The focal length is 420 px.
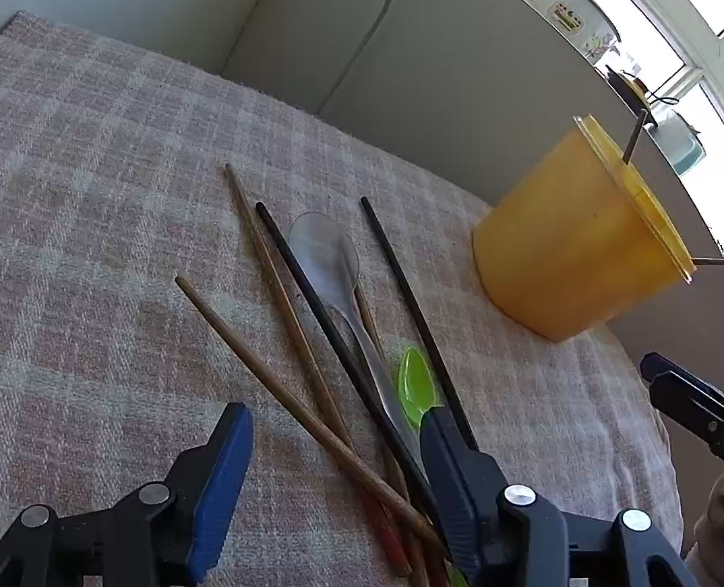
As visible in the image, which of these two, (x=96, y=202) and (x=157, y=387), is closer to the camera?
(x=157, y=387)

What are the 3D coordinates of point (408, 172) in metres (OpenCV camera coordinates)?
(0.039, -0.099, 0.332)

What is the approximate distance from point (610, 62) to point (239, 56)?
82.6 cm

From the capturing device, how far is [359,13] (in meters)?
0.394

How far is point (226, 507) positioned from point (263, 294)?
115 mm

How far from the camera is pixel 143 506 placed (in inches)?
2.53

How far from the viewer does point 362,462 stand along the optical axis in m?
0.162

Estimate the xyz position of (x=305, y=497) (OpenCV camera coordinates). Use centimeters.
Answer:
(-2.1, 7.8, 14.5)

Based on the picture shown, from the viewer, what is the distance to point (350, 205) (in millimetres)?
259

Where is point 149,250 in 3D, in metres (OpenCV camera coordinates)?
(-0.090, -0.019, 0.160)

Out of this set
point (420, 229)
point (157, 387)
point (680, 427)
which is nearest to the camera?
point (157, 387)

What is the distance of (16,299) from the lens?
11.3 cm

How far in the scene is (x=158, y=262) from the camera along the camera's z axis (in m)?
0.159

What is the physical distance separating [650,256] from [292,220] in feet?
0.760

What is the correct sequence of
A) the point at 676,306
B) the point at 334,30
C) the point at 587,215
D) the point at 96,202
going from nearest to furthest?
1. the point at 96,202
2. the point at 587,215
3. the point at 334,30
4. the point at 676,306

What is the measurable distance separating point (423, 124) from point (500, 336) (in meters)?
0.286

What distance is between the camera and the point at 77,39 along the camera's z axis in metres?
0.189

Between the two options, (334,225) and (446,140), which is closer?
(334,225)

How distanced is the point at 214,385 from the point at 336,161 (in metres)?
0.185

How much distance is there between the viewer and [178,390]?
0.138 metres

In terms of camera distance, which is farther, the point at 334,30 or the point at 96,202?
the point at 334,30

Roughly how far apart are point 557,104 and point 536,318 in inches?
10.11

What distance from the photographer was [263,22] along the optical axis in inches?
17.15
